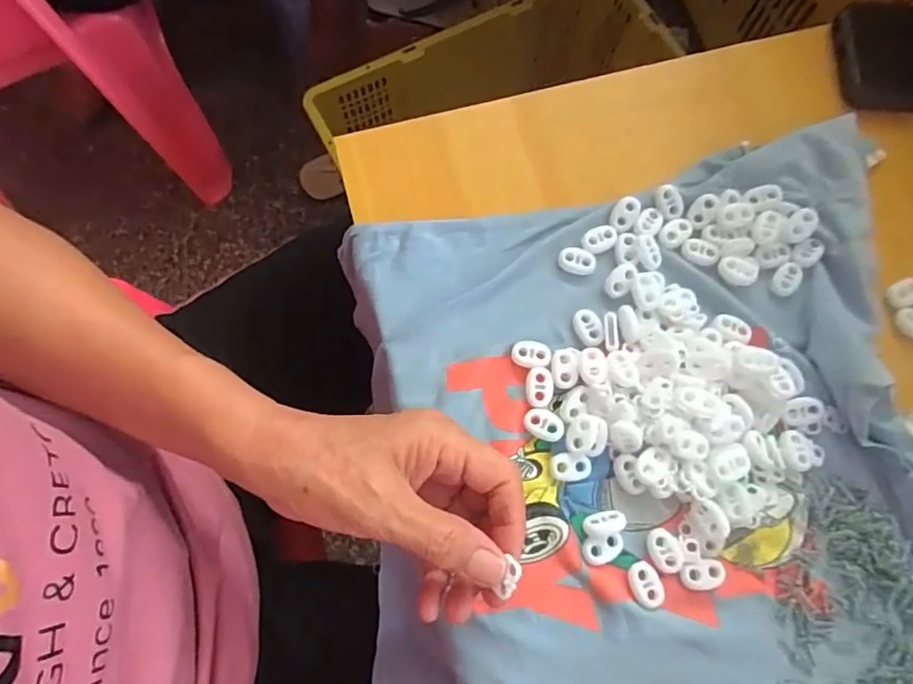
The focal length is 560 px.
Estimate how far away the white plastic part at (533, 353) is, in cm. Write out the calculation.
Endpoints: (511, 354), (551, 354)
Physical size ≈ 2.3 cm
Apparent size = 551 − 511 = 40 px
Depth = focal length × physical size ÷ apparent size = 560 × 2.3 ÷ 40 = 32.2 cm
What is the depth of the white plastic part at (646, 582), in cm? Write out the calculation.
Endpoints: (636, 562), (657, 608)
Physical size ≈ 2.6 cm
Apparent size = √((657 − 636)² + (608 − 562)²) = 51 px
Depth = focal length × physical size ÷ apparent size = 560 × 2.6 ÷ 51 = 28.5 cm
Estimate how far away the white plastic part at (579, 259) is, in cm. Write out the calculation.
Endpoints: (557, 261), (596, 261)
Physical size ≈ 2.3 cm
Apparent size = 596 − 557 = 39 px
Depth = focal length × physical size ÷ apparent size = 560 × 2.3 ÷ 39 = 33.0 cm
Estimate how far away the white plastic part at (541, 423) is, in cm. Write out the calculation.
Endpoints: (523, 424), (564, 425)
Physical size ≈ 2.3 cm
Apparent size = √((564 − 523)² + (425 − 424)²) = 41 px
Depth = focal length × physical size ÷ apparent size = 560 × 2.3 ÷ 41 = 31.4 cm
